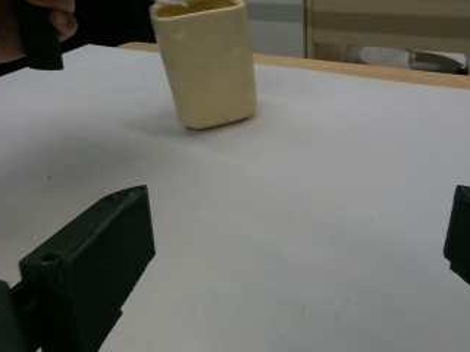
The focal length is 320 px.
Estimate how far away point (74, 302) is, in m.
0.062
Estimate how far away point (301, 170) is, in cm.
26.3
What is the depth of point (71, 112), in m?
0.390
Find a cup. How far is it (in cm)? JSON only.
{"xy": [201, 25], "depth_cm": 26.1}
